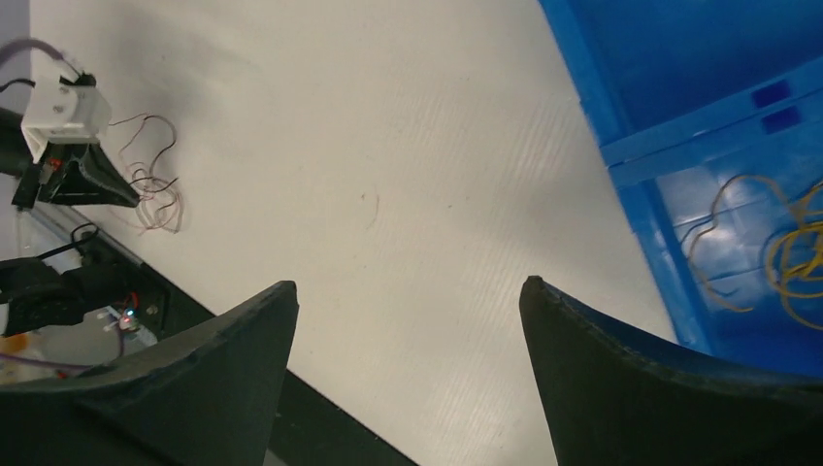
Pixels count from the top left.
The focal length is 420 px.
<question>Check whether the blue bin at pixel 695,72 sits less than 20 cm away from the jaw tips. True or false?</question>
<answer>false</answer>
